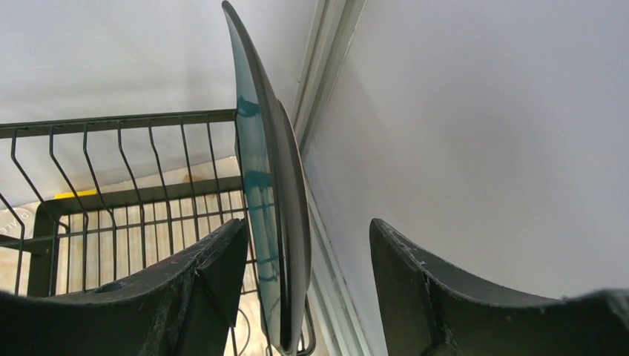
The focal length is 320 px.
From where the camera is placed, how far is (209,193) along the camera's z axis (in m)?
0.469

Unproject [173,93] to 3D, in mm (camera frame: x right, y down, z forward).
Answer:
(-160, -98, 360)

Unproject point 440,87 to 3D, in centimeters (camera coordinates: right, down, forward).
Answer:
(9.2, -6.7, 23.2)

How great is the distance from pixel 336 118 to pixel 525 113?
0.824 feet

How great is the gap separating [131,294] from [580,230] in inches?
8.00

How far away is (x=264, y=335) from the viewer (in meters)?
0.420

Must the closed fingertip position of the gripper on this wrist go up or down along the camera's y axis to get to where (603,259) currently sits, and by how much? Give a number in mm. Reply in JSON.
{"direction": "down", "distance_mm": 19}

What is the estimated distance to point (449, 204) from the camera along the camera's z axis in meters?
0.254

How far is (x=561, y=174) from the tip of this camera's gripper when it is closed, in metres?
0.138

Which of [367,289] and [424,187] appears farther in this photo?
[367,289]

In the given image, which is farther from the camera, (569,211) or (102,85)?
(102,85)

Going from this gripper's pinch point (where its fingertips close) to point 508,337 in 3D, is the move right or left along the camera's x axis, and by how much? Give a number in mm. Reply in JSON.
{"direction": "right", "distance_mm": 34}

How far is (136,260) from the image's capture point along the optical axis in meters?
0.435

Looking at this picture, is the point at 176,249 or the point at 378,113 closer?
the point at 378,113

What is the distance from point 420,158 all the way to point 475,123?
0.223 feet

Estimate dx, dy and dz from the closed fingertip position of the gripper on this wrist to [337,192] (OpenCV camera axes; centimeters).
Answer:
(3.6, -0.3, 31.1)

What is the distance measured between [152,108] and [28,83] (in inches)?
4.28

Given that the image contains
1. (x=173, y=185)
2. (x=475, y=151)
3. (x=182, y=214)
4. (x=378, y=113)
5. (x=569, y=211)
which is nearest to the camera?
(x=569, y=211)

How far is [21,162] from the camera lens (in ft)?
1.222

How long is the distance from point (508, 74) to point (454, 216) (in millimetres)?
114

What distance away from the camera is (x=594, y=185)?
154mm

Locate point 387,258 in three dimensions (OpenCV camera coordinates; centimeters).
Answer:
(2.6, 2.8, 11.4)

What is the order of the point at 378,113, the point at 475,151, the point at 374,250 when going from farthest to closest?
1. the point at 378,113
2. the point at 475,151
3. the point at 374,250

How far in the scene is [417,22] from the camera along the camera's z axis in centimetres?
23.8

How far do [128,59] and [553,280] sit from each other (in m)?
0.380

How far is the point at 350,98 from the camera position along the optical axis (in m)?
0.361

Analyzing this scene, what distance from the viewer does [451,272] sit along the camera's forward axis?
8.5cm
